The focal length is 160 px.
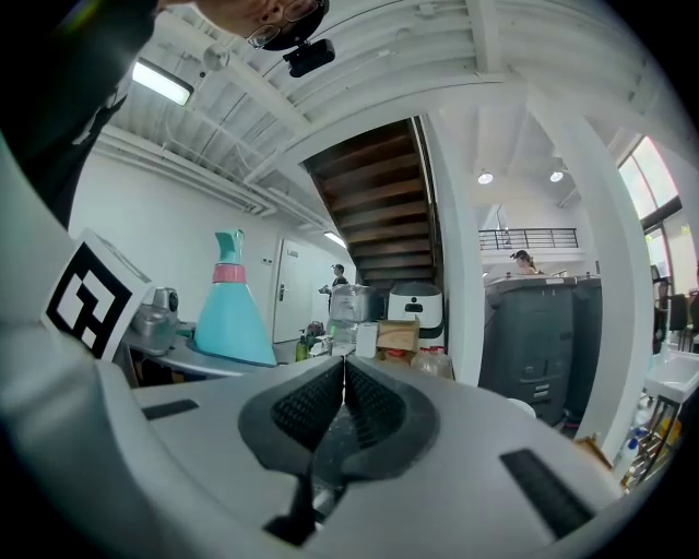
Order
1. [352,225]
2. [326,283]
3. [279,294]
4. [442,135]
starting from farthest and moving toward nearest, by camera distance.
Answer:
[326,283] > [279,294] > [352,225] > [442,135]

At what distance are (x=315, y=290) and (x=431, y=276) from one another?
2441 mm

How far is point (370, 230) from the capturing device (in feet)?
7.393

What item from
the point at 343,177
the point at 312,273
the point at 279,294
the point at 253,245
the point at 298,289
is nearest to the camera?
the point at 343,177

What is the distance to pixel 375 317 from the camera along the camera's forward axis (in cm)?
197.8

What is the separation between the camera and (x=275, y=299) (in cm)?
279.4

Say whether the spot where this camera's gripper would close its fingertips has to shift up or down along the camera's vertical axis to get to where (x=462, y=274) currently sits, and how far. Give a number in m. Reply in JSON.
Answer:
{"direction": "up", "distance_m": 0.060}

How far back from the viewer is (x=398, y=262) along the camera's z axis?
97.20 inches

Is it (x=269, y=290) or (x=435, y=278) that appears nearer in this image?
(x=435, y=278)

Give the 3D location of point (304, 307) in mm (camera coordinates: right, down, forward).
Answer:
(-932, 662, 3368)

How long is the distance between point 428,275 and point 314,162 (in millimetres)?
2249

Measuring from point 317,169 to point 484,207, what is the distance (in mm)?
6597

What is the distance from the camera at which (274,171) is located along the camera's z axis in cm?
195.7

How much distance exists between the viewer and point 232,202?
2.058m

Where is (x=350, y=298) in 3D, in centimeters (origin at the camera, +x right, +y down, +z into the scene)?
(1.8, 26.2, 188.2)

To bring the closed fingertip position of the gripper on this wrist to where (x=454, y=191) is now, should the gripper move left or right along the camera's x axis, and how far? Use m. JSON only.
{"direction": "right", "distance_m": 0.605}

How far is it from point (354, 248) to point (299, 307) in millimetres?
1680

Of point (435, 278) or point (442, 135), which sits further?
point (435, 278)

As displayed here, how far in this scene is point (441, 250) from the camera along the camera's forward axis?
2.333 m

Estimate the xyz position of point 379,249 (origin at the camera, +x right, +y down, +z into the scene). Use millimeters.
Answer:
(462, -395, 2406)

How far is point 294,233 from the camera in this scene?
321.4cm

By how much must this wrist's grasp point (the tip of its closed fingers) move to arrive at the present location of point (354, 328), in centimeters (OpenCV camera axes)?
(7.4, 53.7, 170.3)

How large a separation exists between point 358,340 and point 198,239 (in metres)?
2.447

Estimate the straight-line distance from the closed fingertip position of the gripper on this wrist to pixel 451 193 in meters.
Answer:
1.083

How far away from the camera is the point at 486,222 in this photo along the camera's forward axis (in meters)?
5.123

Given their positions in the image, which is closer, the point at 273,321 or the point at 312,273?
the point at 273,321

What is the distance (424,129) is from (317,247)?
3.039 metres
